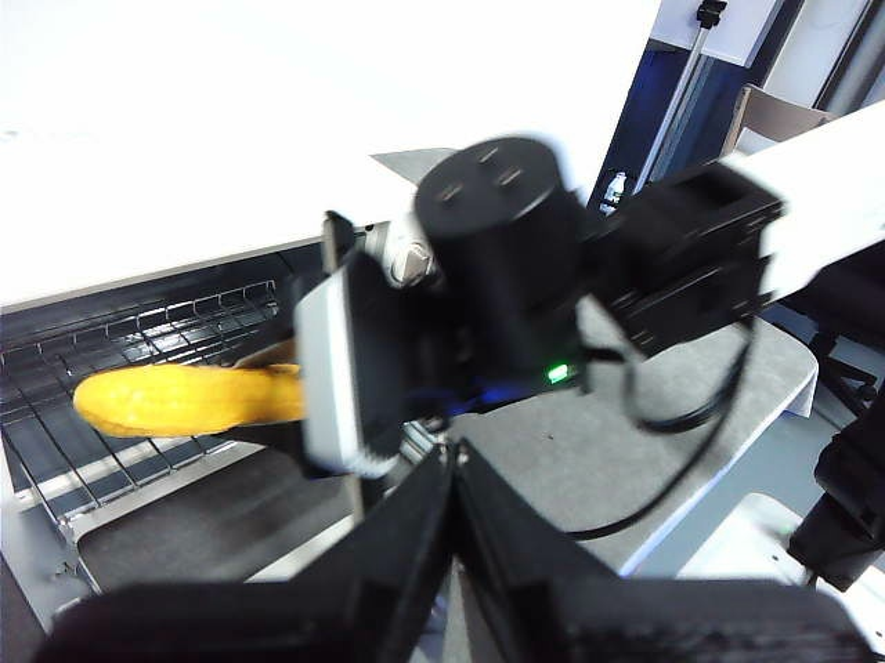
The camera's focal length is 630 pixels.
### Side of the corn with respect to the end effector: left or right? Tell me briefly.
Relative to my fingers, the corn is on my left.

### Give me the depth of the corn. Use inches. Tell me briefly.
The corn sits 7.9 in from the camera.

